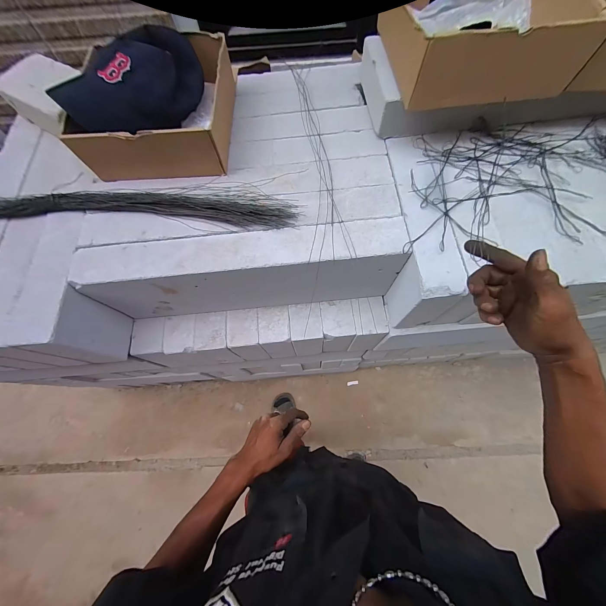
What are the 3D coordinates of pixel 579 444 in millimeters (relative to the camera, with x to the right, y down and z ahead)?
(274, 140, 267)

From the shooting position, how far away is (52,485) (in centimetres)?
129.3

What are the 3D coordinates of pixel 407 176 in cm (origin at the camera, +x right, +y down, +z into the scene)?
(19.7, -23.8, 50.7)

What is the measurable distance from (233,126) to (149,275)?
37.1 cm

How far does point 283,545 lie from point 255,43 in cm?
121.6

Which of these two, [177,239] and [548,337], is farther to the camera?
[177,239]

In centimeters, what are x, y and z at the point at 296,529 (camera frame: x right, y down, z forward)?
(-0.6, 20.7, 24.7)

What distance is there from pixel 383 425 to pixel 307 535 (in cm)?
116.3

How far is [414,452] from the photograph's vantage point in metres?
1.223

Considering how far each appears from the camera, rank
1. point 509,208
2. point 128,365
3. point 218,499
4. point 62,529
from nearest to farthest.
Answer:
point 218,499 → point 509,208 → point 128,365 → point 62,529

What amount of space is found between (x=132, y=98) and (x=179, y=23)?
0.531 metres

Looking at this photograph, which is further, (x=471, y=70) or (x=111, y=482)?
(x=111, y=482)

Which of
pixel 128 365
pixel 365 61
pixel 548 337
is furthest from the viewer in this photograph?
pixel 128 365

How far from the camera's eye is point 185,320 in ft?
2.106

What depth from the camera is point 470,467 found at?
1.176 meters

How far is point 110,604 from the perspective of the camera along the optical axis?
0.698ft

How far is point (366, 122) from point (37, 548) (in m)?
2.116

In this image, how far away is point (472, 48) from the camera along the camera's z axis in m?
0.377

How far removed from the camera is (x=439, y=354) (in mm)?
1156

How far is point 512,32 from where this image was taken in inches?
14.45

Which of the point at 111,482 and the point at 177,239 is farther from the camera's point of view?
the point at 111,482

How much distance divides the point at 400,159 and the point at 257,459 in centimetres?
59.3

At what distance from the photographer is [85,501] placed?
1273 millimetres
